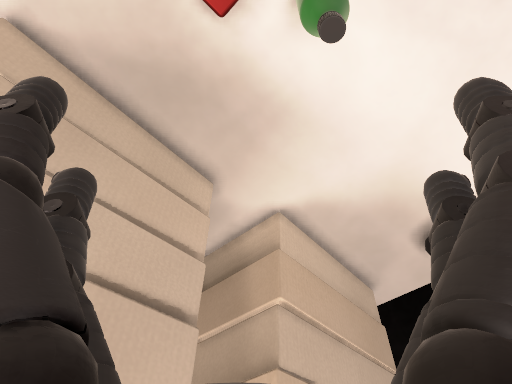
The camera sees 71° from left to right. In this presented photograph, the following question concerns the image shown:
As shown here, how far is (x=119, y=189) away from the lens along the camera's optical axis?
0.601 metres

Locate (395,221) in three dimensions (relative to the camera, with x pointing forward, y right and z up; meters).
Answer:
(0.940, 0.364, -0.077)

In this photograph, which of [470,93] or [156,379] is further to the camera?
[156,379]

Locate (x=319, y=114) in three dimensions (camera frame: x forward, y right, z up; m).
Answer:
(0.741, 0.130, 0.159)

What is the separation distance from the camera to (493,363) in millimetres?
42

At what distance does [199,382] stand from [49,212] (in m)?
0.737

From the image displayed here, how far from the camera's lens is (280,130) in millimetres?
767

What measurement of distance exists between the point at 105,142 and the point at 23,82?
571 mm

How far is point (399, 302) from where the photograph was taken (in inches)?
60.06

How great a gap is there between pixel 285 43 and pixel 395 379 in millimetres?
646

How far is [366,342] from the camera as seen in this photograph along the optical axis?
879 millimetres

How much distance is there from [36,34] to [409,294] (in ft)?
5.010

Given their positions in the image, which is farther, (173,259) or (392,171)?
(392,171)

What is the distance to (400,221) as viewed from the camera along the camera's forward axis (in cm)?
94.0

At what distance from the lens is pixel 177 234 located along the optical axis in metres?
0.646

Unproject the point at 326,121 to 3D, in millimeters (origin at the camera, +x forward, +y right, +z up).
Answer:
(751, 147, 147)

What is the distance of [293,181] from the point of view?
2.817 ft

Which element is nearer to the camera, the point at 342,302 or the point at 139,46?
the point at 139,46

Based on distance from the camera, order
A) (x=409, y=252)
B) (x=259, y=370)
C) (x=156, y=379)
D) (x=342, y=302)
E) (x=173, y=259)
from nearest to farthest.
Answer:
(x=156, y=379) → (x=173, y=259) → (x=259, y=370) → (x=342, y=302) → (x=409, y=252)

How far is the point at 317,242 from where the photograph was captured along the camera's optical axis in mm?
1001

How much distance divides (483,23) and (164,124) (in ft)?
2.032

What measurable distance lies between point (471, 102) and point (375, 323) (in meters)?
0.981

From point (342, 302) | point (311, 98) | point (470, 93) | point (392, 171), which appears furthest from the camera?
point (342, 302)
